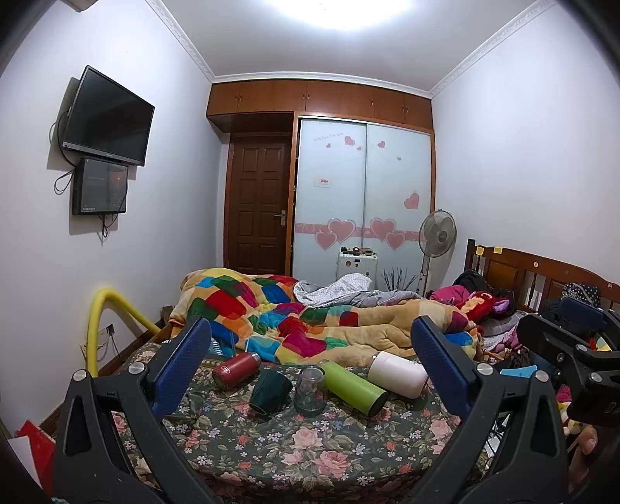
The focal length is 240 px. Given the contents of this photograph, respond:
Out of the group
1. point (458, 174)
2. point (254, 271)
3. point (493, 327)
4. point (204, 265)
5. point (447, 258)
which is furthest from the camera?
point (254, 271)

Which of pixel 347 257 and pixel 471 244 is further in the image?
pixel 347 257

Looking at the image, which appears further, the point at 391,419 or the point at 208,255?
the point at 208,255

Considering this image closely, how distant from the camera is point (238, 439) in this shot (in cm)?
32.3

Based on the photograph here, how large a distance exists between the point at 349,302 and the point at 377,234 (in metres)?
1.461

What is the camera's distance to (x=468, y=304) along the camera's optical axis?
3.529 ft

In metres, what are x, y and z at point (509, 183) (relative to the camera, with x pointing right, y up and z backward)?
(1.346, 0.450, -1.151)

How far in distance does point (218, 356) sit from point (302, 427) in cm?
44.1

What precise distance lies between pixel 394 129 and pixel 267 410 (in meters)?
2.659

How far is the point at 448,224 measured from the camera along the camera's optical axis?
1.859 metres

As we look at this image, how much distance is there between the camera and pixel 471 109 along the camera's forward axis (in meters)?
1.458

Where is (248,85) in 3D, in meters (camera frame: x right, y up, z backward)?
(-0.702, 1.847, -2.149)

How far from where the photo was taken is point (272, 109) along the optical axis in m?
2.200

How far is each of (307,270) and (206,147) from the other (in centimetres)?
181.1

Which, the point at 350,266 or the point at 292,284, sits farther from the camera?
the point at 350,266

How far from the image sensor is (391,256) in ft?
7.938

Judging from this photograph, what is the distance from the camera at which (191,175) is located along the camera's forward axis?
2.135 m

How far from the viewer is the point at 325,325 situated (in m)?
0.996

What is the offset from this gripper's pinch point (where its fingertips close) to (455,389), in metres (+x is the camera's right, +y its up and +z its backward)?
(0.054, -0.017, 0.066)

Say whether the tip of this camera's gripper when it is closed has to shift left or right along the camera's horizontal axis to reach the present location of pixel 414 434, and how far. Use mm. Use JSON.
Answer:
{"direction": "right", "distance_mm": 203}

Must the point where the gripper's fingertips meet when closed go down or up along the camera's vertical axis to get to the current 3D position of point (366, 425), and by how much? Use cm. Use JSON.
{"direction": "down", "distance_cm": 31.6}

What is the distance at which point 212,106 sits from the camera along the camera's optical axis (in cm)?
217.7

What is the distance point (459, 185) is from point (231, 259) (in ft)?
9.265

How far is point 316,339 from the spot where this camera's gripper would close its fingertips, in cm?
80.7

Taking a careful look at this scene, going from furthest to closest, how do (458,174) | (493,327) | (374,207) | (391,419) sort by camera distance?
(374,207)
(458,174)
(493,327)
(391,419)

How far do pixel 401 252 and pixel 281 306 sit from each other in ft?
5.612

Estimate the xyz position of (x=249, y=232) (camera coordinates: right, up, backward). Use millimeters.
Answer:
(-807, 223, -3028)
